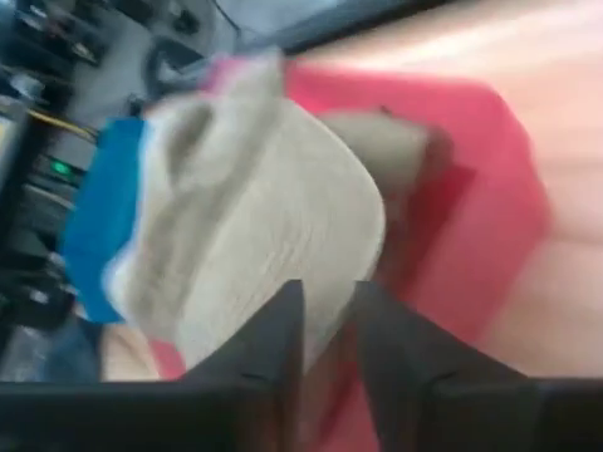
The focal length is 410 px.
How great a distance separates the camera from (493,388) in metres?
0.054

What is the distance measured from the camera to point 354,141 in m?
0.175

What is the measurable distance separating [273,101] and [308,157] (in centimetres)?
4.3

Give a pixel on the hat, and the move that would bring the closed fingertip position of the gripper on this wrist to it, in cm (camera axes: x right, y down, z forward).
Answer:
(253,215), offset (-2.8, -2.4, 6.0)

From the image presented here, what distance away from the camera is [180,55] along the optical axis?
1.949 ft

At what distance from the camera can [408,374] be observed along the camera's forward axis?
0.073 meters

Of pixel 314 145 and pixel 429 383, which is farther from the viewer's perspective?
pixel 314 145

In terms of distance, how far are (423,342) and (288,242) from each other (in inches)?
3.51

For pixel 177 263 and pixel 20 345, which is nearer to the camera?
pixel 177 263

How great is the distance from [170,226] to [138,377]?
0.279m

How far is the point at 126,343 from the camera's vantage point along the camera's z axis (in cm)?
44.3

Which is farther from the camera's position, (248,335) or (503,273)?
(503,273)

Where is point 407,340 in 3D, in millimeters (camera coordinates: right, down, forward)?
(19, 21, 74)

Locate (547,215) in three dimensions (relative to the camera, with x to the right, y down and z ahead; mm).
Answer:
(102, -4, 169)

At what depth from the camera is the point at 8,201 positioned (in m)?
0.885

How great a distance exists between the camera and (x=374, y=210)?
0.142 m

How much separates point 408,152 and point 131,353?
379mm

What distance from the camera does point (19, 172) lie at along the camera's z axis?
0.888m
